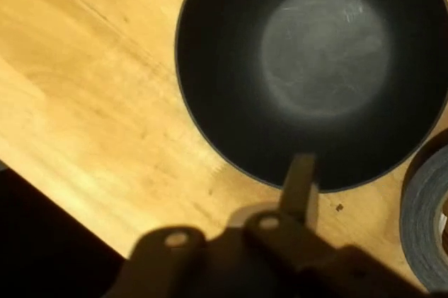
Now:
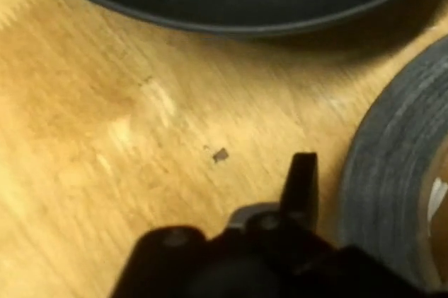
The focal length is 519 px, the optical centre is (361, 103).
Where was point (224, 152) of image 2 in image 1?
[340, 206]
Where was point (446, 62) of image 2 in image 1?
[434, 169]
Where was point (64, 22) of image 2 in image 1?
hidden
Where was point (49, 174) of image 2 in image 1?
hidden
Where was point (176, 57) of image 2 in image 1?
hidden
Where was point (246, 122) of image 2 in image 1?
[348, 189]
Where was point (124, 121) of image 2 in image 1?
hidden
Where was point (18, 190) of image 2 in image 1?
hidden
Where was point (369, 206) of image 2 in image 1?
[414, 236]
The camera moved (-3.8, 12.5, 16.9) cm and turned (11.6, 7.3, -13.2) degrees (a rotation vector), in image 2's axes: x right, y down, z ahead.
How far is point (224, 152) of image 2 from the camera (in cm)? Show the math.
Same point in image 1: (340, 206)
Lens distortion: small
Without the rotation = (340, 206) rotated by (-11.6, -7.3, 13.2) degrees = (232, 307)
Parallax in y = 307 − 152 = 155 px
Pixels from centre = 307 − 103 = 204 px
Depth = (focal length × move down − pixels from centre × move ahead) / parallax = (519 × 12.5 − 204 × 16.9) / 155 = (6487.5 − 3447.6) / 155 = 3039.9 / 155 = 19.6 cm
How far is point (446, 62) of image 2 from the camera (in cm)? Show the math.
Same point in image 1: (434, 169)
Lens distortion: small
Without the rotation = (434, 169) rotated by (-11.6, -7.3, 13.2) degrees = (340, 287)
Parallax in y = 287 − 62 = 225 px
Pixels from centre = 287 − 103 = 184 px
Depth = (focal length × move down − pixels from centre × move ahead) / parallax = (519 × 12.5 − 184 × 16.9) / 225 = (6487.5 − 3109.6) / 225 = 3377.9 / 225 = 15.0 cm
